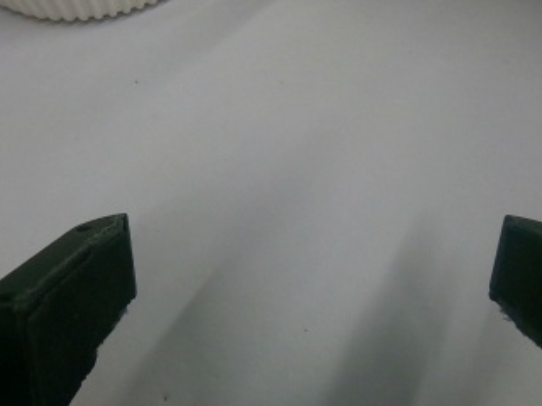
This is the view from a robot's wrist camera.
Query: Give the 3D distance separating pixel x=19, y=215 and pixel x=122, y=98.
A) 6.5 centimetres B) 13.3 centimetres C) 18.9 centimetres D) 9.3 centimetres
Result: A
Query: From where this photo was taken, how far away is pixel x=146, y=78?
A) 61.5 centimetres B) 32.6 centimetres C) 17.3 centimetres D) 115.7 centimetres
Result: C
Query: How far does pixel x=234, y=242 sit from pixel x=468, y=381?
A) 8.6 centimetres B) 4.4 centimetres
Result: A
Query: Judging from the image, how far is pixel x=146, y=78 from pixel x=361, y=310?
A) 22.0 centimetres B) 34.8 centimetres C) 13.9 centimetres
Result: C
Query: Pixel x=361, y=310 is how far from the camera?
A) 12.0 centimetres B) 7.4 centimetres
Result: A
